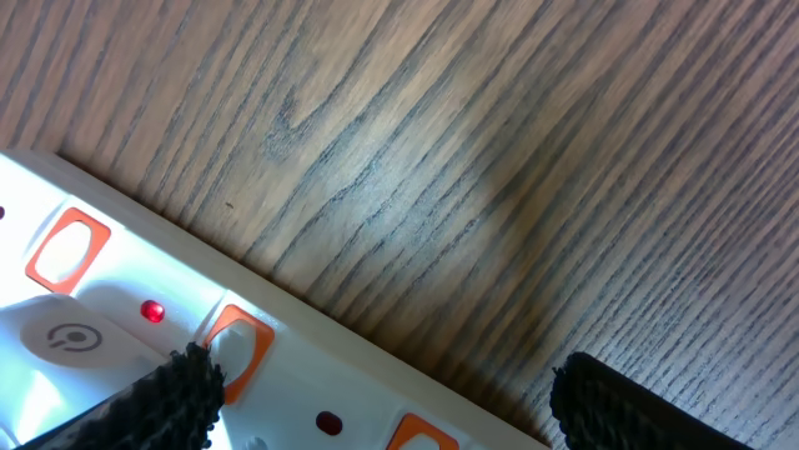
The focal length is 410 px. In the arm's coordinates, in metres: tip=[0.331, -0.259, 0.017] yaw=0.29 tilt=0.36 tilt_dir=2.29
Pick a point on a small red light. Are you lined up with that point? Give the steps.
Small red light: pixel (154, 310)
Where the gripper would land: (408, 334)
Offset right in the picture ~ -0.064 m
Offset up in the picture ~ 0.011 m
Picture right, in the arm's axes = (cos(yaw), sin(yaw)) = (cos(0.29), sin(0.29)) = (0.958, 0.286)
Picture up, in the arm's axes = (-sin(yaw), cos(yaw)) = (-0.286, 0.958)
Move = offset right * picture right + offset up * picture up = -0.064 * (0.958, 0.286) + 0.011 * (-0.286, 0.958) = (-0.064, -0.008) m
Goal = tip + move = (0.331, -0.259) + (-0.064, -0.008) = (0.267, -0.267) m
Distance to move = sqrt((-0.064)**2 + (-0.008)**2) = 0.064 m
Lined up (within 0.02 m)? 0.064 >= 0.02, so no
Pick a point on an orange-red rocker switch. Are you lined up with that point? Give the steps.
Orange-red rocker switch: pixel (239, 350)
Where the gripper would land: (408, 334)
Offset right in the picture ~ -0.040 m
Offset up in the picture ~ 0.002 m
Picture right, in the arm's axes = (cos(yaw), sin(yaw)) = (cos(0.29), sin(0.29)) = (0.958, 0.286)
Picture up, in the arm's axes = (-sin(yaw), cos(yaw)) = (-0.286, 0.958)
Move = offset right * picture right + offset up * picture up = -0.040 * (0.958, 0.286) + 0.002 * (-0.286, 0.958) = (-0.039, -0.010) m
Goal = tip + move = (0.331, -0.259) + (-0.039, -0.010) = (0.292, -0.269) m
Distance to move = sqrt((-0.039)**2 + (-0.010)**2) = 0.040 m
Lined up (within 0.02 m)? 0.040 >= 0.02, so no
